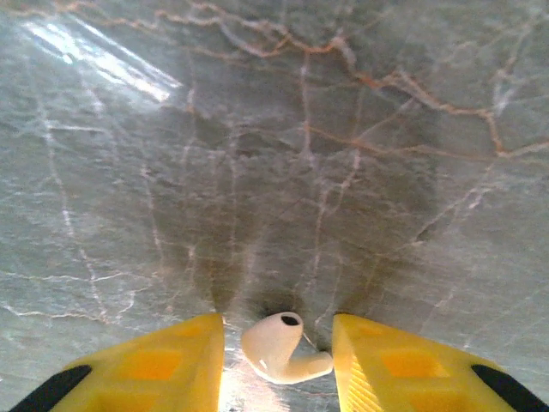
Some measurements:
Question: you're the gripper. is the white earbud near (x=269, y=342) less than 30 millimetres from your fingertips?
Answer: yes

